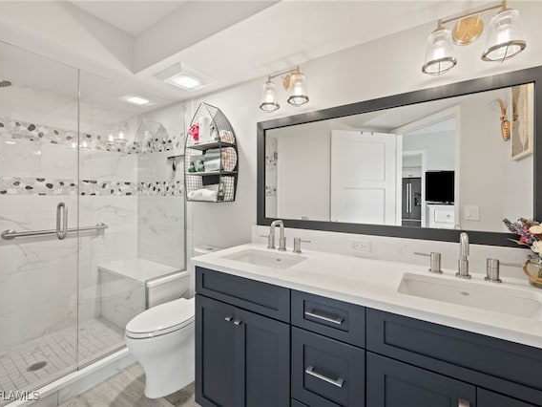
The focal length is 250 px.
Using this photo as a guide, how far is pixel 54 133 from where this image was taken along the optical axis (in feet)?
6.71

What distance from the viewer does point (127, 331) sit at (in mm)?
1590

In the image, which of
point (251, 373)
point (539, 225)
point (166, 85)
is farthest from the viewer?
point (166, 85)

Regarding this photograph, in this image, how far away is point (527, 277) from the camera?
1098 mm

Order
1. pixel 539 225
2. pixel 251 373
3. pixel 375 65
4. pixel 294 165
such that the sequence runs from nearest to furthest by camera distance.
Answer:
1. pixel 539 225
2. pixel 251 373
3. pixel 375 65
4. pixel 294 165

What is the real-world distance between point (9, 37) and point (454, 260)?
2.89m

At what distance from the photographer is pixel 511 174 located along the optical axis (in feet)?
3.75

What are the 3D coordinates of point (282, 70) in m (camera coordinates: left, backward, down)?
(-0.09, -1.85, -0.99)

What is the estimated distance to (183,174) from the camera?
2538mm

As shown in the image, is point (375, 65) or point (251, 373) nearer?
point (251, 373)

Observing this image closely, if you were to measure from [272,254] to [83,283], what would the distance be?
5.39ft

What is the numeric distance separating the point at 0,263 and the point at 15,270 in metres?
0.11

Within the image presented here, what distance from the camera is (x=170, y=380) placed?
166cm

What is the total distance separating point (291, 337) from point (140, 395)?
127 cm

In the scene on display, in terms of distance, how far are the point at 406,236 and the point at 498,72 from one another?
91 centimetres

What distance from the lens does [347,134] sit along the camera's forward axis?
1640 mm

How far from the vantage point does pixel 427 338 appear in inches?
32.9

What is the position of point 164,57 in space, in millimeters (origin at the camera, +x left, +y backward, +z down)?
(757, -1810, -1041)

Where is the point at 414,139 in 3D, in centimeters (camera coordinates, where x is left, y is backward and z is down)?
(-82, -140, -36)

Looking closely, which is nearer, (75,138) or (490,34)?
(490,34)

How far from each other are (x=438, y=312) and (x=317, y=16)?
1.51m

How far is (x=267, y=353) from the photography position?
3.97ft
